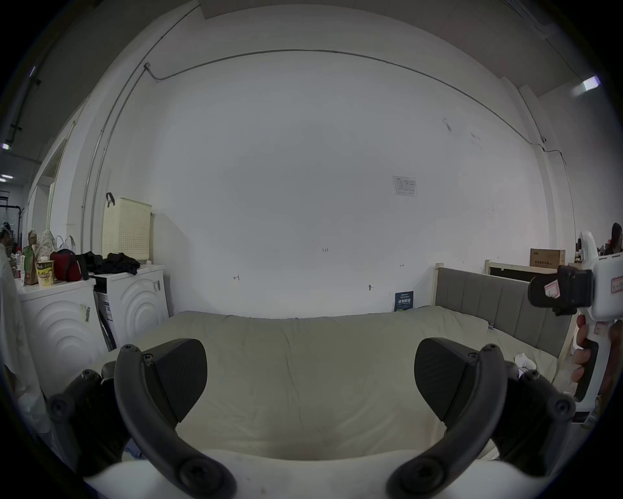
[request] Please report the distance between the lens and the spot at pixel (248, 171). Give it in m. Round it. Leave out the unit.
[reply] 1.26
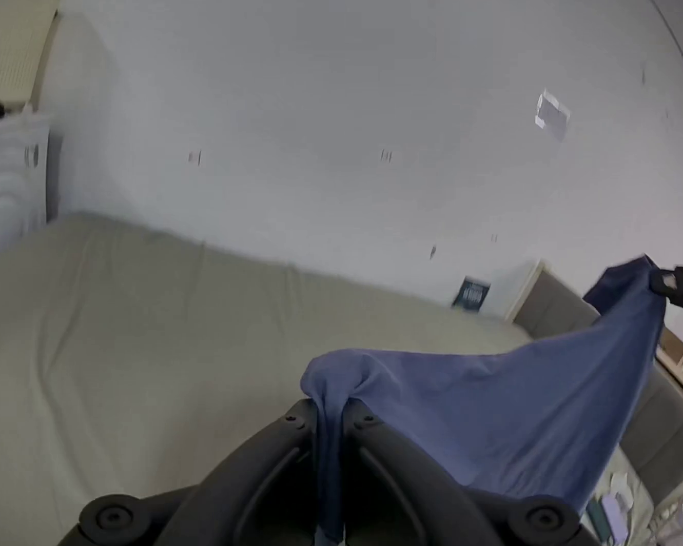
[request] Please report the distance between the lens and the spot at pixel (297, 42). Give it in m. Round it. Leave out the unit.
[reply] 0.78
